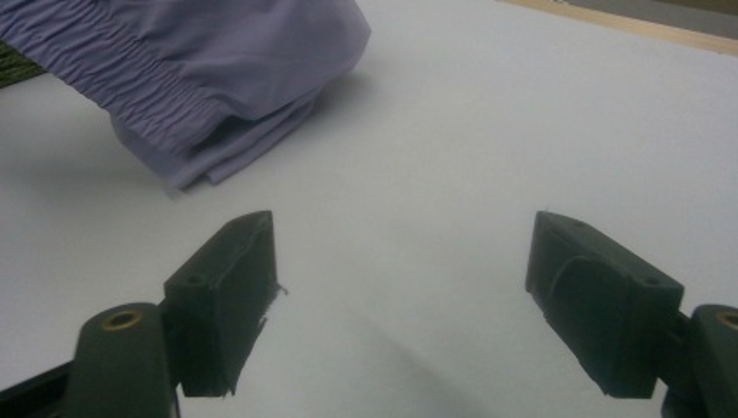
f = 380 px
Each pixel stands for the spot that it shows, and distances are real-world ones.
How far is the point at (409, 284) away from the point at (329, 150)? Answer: Approx. 0.107 m
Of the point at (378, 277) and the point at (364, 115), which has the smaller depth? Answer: The point at (378, 277)
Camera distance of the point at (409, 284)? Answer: Approx. 0.171 m
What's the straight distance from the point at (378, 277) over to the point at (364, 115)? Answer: Approx. 0.131 m
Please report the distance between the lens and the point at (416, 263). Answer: Approx. 0.179 m
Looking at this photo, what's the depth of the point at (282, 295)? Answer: Approx. 0.169 m
